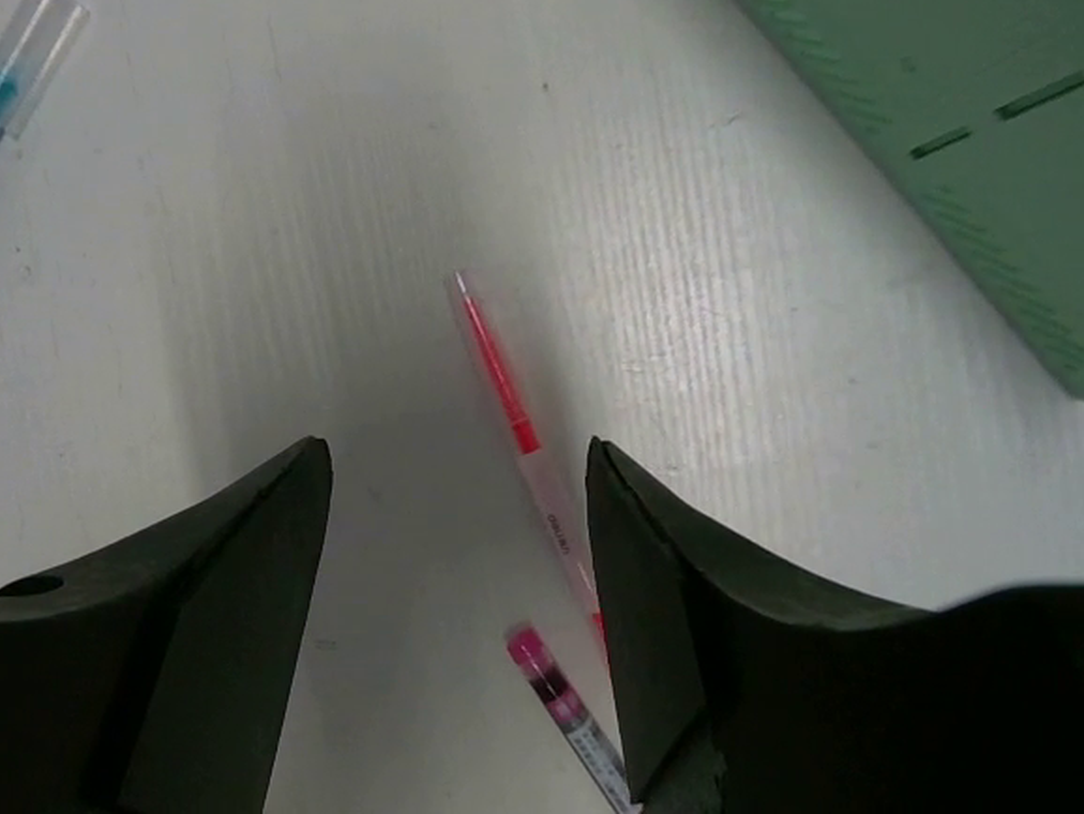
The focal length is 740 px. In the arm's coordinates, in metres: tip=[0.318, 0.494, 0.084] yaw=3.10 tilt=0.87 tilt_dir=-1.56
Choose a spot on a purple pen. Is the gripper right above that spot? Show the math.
Purple pen: pixel (597, 756)
Where the gripper would land: (479, 428)
Gap right in the picture: about 0.035 m
Gap up in the picture: about -0.097 m
Picture right, in the arm's axes = (cos(yaw), sin(yaw)) = (cos(3.10), sin(3.10)) = (-0.999, 0.042)
Picture up, in the arm's axes = (-sin(yaw), cos(yaw)) = (-0.042, -0.999)
Move = gap right * picture right + gap up * picture up = 0.035 * (-0.999, 0.042) + (-0.097) * (-0.042, -0.999) = (-0.031, 0.098) m
Goal = tip + move = (0.318, 0.494) + (-0.031, 0.098) = (0.287, 0.592) m
Length of the move = sqrt((-0.031)^2 + 0.098^2) = 0.103 m
Lined up (within 0.02 m)? 0.103 >= 0.02, so no
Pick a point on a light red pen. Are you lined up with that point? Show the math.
Light red pen: pixel (535, 466)
Where the gripper would land: (479, 428)
Gap right in the picture: about 0.016 m
Gap up in the picture: about -0.010 m
Picture right, in the arm's axes = (cos(yaw), sin(yaw)) = (cos(3.10), sin(3.10)) = (-0.999, 0.042)
Picture up, in the arm's axes = (-sin(yaw), cos(yaw)) = (-0.042, -0.999)
Move = gap right * picture right + gap up * picture up = 0.016 * (-0.999, 0.042) + (-0.010) * (-0.042, -0.999) = (-0.016, 0.011) m
Goal = tip + move = (0.318, 0.494) + (-0.016, 0.011) = (0.302, 0.505) m
Length of the move = sqrt((-0.016)^2 + 0.011^2) = 0.019 m
Lined up (within 0.02 m)? 0.019 < 0.02, so yes
